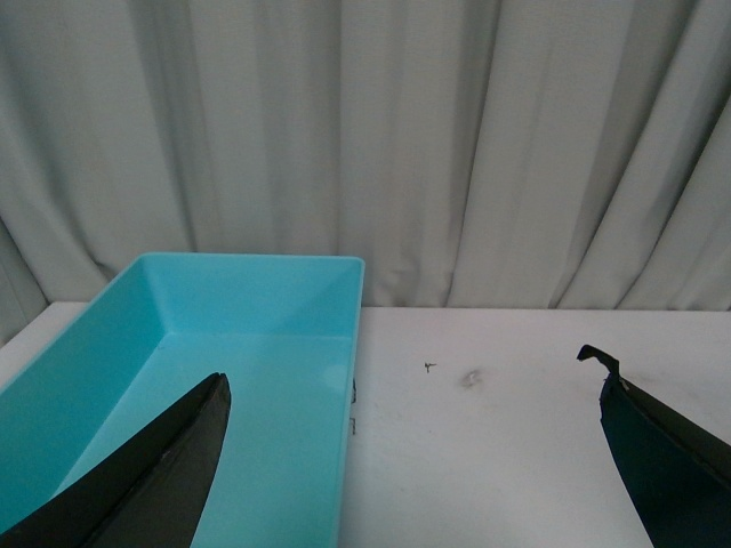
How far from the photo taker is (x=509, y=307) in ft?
1.907

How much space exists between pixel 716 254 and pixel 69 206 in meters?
0.732

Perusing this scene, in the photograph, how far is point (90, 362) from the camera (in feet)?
1.315

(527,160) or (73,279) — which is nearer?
(527,160)

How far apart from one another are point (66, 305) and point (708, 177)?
756 mm

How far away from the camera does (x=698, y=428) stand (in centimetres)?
8.1

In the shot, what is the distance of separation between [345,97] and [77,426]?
14.50 inches

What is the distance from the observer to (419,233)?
1.663 ft

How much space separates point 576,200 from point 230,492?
429mm

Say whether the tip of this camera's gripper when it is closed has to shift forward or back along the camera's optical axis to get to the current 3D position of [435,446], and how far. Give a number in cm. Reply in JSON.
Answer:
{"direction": "forward", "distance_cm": 29.6}

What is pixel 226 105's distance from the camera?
1.391 feet

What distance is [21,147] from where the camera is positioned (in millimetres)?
447

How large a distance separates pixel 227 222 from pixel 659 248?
1.604ft

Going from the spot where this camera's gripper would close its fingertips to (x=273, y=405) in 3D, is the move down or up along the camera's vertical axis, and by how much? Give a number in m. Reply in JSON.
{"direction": "down", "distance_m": 0.096}

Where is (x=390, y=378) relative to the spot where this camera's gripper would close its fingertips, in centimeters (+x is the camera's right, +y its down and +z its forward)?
(1.7, 7.9, 36.8)

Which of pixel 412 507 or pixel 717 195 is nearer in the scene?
pixel 412 507

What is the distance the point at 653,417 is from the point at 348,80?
38.9 cm

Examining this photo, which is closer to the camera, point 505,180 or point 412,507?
point 412,507

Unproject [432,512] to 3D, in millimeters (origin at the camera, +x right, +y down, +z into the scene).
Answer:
(51, 177, 347)

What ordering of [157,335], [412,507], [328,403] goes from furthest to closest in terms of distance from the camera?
[157,335] > [328,403] > [412,507]

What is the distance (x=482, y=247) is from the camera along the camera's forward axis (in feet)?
1.686

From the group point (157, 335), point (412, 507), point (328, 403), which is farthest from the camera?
point (157, 335)

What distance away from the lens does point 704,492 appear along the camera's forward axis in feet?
0.238

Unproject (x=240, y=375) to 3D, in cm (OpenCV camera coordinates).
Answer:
(-12.8, 9.7, 46.6)

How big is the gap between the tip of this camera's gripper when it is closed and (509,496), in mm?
317

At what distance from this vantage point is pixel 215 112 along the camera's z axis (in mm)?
427

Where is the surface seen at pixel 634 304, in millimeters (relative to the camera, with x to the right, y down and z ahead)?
(344, 30, 578)
